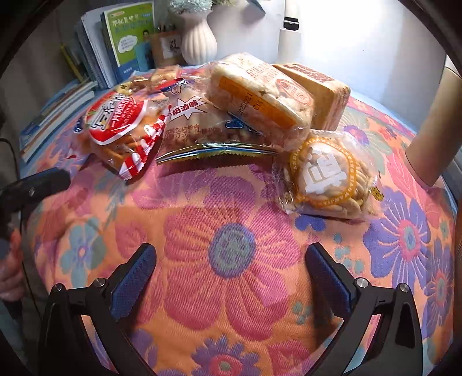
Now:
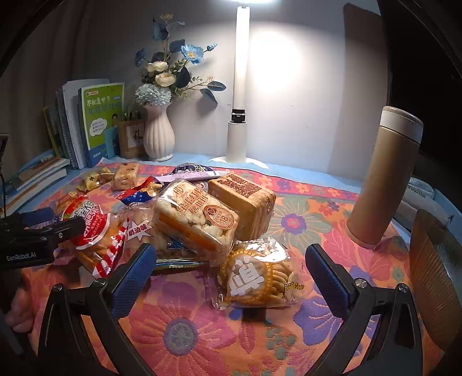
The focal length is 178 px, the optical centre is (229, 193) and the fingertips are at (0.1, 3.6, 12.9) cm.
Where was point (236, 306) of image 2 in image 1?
[304, 211]
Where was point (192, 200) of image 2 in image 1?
[260, 70]
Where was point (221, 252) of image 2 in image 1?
[300, 132]
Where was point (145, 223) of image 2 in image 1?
[195, 99]
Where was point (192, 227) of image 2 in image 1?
[264, 96]
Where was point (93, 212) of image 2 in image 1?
[126, 100]
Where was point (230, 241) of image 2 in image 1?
[309, 121]
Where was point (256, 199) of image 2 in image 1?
[333, 86]
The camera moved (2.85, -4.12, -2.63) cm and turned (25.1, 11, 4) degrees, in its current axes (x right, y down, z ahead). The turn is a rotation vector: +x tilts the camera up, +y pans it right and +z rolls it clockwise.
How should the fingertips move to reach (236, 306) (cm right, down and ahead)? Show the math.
In image 1: (304, 211)
Lens distortion: too large to triangulate
Depth by eye ~ 13.4 cm
Right of the camera ~ 0.6 cm
Down from the camera ~ 9.9 cm
Offset = (right, down, depth) - fingertips = (0.6, 9.9, 13.4) - (0.1, 3.6, 12.9) = (0.5, 6.3, 0.5) cm
Between the fingers? no
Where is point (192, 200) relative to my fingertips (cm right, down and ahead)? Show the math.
In image 1: (260, 70)
Lens distortion: too large to triangulate
Depth by eye ~ 15.6 cm
Right of the camera = (x - centre x) * depth / focal length = (192 - 229) * 15.6 / 178 = -3.2 cm
Down from the camera = (y - centre y) * depth / focal length = (200 - 193) * 15.6 / 178 = 0.6 cm
Offset = (right, down, depth) - fingertips = (-3.2, 0.6, 15.6) - (0.1, 3.6, 12.9) = (-3.3, -3.0, 2.7) cm
Between the fingers? no
